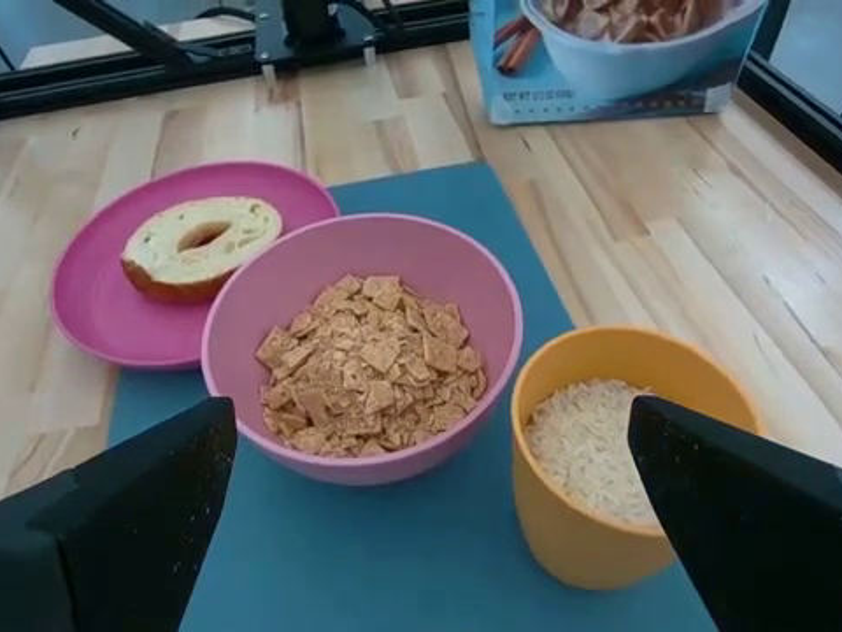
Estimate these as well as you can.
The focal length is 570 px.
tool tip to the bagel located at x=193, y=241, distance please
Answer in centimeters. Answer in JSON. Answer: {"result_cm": 32.7}
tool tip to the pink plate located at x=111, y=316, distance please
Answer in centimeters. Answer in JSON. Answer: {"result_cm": 32.5}
